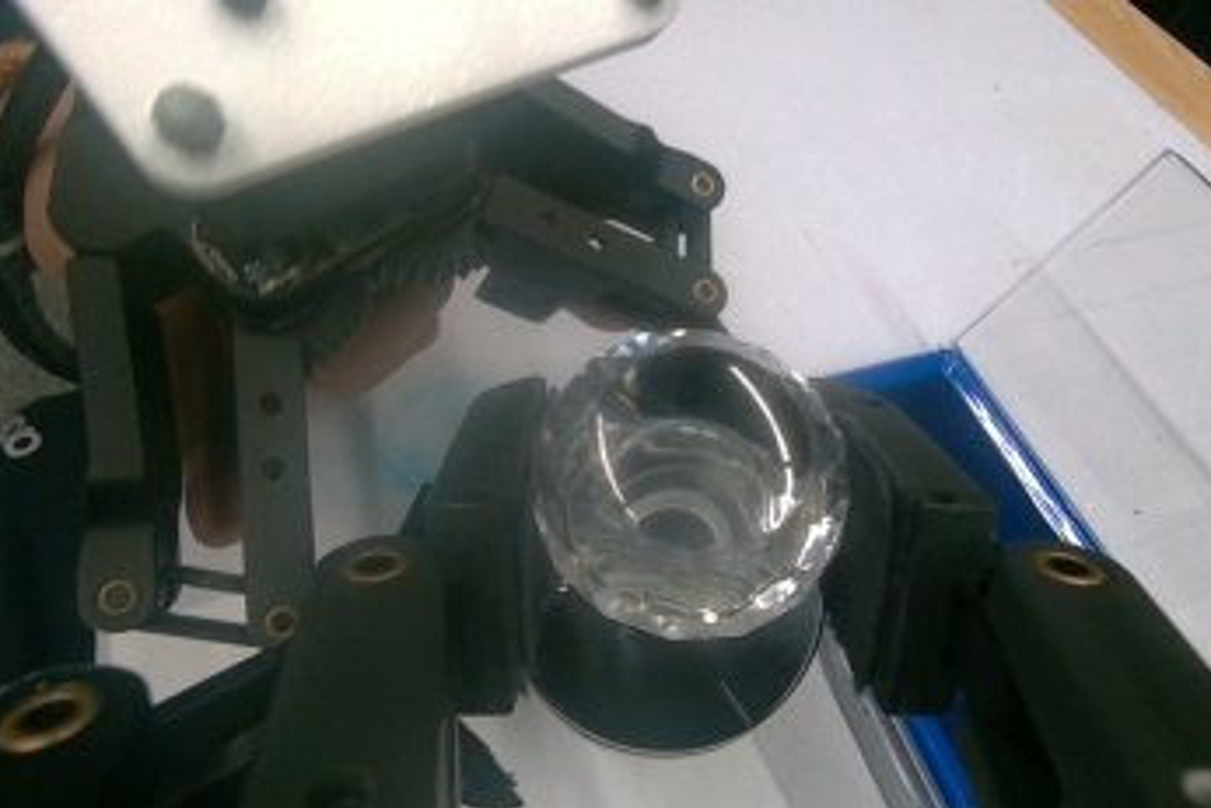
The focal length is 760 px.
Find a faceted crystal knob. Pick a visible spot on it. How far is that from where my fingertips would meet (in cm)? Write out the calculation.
Where the fingertips would meet: at (674, 463), depth ≈ 11.2 cm
Faceted crystal knob: at (691, 505), depth ≈ 8.8 cm
Forward = object depth − fingertip depth = 8.8 − 11.2 = -2.4 cm
Right of the fingertips ≈ 0.0 cm
Down from the fingertips ≈ 0.3 cm
Distance = √(forward² + right² + down²) = √((-2.4)² + 0.0² + 0.3²) = 2.4 cm
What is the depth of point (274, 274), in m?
0.119
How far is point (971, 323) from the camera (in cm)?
29.5
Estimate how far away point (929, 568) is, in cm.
7.5
